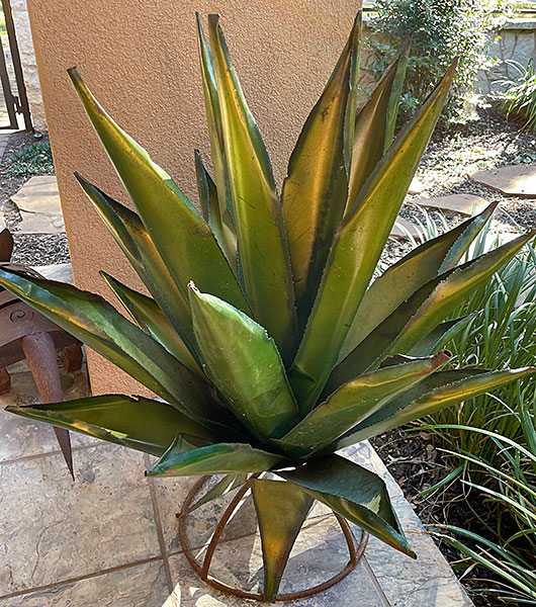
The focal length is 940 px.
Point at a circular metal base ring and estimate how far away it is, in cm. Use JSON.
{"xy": [219, 529], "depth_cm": 153.2}
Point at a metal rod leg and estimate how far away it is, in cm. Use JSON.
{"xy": [48, 381], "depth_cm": 176.9}
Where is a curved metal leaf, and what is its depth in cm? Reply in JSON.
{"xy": [359, 253], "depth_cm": 131.8}
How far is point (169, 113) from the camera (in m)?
1.697
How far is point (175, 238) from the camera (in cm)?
134.5
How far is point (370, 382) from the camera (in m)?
1.255
